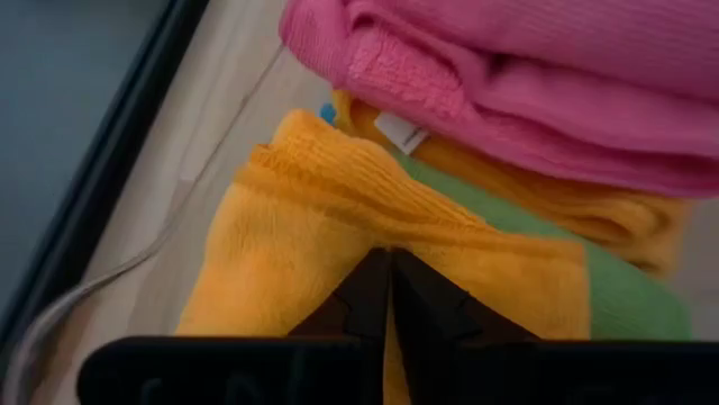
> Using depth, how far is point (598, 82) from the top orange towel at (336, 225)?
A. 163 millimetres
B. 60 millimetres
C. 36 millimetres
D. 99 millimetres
D
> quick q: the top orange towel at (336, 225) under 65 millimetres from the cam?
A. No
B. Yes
A
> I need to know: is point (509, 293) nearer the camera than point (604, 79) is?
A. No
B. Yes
B
